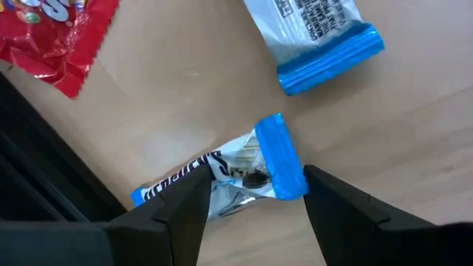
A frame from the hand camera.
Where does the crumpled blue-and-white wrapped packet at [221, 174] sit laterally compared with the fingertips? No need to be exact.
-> Left: 17 mm
